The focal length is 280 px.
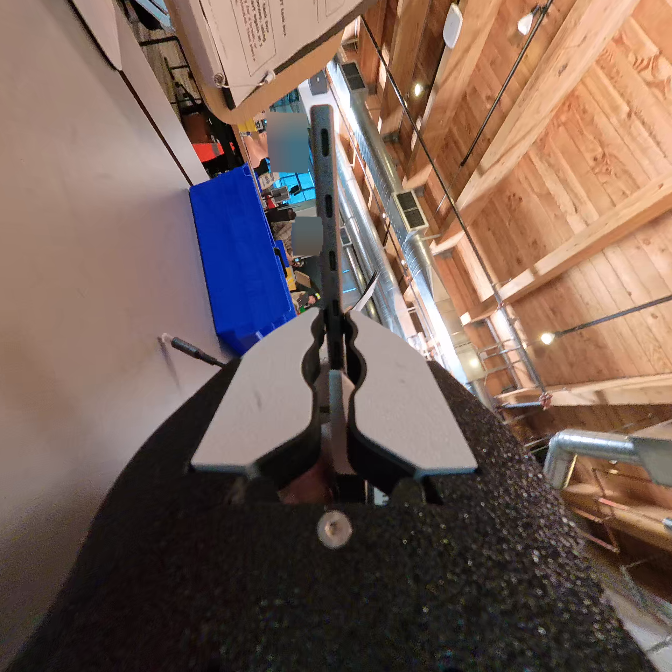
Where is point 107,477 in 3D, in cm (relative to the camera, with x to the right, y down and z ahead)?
(-11.3, 7.0, 13.9)

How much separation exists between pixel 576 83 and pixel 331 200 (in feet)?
11.410

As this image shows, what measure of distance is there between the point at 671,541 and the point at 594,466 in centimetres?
85.8

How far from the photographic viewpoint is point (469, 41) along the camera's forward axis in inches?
113.61

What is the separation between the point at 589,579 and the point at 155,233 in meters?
0.352

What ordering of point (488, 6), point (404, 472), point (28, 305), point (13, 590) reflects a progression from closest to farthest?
point (404, 472) < point (13, 590) < point (28, 305) < point (488, 6)

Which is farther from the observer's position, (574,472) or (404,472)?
(574,472)

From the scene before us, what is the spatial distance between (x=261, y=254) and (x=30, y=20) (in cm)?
24.8

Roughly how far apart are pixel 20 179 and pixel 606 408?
13.101 feet

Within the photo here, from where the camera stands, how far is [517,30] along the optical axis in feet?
8.484

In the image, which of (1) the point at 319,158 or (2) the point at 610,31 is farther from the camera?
(2) the point at 610,31

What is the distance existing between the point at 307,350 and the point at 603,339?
3607mm

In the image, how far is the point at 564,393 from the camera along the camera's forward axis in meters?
2.814

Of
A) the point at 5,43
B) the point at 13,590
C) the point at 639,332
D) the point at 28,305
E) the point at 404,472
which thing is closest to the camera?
the point at 404,472

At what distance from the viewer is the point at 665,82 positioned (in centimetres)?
179.6

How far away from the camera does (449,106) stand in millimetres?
3526

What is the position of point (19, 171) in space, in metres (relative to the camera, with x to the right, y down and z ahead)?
(-0.161, -0.083, 0.143)

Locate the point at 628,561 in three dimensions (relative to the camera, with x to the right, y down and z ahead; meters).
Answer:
(2.938, 2.263, 2.832)

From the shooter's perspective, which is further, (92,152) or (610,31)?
(610,31)

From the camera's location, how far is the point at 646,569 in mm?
2701

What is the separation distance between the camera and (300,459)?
7.0 centimetres

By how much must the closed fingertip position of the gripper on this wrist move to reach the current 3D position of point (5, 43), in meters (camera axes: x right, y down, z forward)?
(-0.187, -0.155, 0.017)

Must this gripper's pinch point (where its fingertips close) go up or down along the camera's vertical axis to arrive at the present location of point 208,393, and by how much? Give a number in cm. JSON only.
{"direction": "down", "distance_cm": 2.7}

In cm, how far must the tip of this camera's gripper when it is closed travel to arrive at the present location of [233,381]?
7.0

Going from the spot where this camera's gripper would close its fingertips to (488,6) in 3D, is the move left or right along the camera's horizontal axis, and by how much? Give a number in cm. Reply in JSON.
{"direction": "right", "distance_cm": 142.9}

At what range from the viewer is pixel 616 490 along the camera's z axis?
9.861 feet

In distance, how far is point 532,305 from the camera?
3.366m
